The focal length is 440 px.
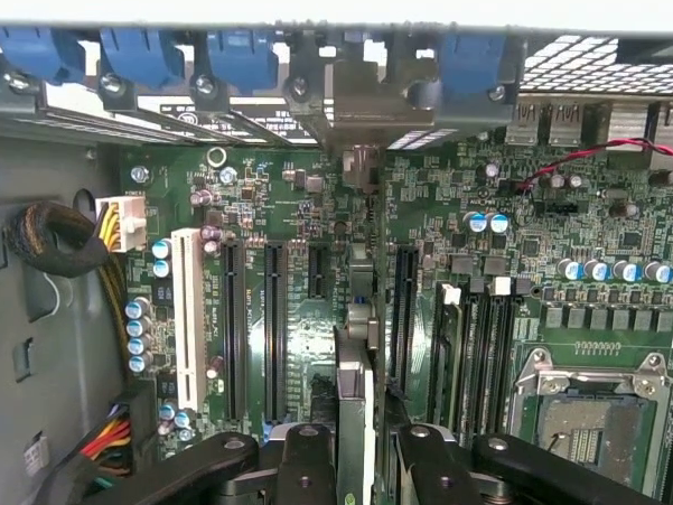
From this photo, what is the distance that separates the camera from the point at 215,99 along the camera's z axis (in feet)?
0.31

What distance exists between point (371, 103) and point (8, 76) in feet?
0.25

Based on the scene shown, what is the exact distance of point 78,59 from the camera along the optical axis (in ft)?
0.29

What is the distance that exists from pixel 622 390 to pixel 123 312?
24.8 cm

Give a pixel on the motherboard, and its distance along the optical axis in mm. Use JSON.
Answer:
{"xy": [258, 199], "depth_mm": 207}

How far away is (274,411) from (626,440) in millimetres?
178

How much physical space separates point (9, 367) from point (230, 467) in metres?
0.11

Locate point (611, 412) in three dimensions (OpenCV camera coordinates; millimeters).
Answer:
(137, 80, 216)

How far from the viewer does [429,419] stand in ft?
0.71

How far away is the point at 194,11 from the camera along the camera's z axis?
0.05 meters

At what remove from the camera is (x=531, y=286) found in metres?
0.21

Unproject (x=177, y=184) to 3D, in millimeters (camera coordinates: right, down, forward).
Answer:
(-75, -32, 206)

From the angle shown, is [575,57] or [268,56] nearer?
[268,56]

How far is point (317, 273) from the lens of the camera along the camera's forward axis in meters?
0.21

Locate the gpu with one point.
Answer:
(355, 421)

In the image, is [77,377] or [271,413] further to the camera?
[271,413]

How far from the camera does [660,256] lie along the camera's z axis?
0.20 m

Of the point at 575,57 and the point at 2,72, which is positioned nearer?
the point at 2,72

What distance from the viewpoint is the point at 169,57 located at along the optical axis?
8.3cm
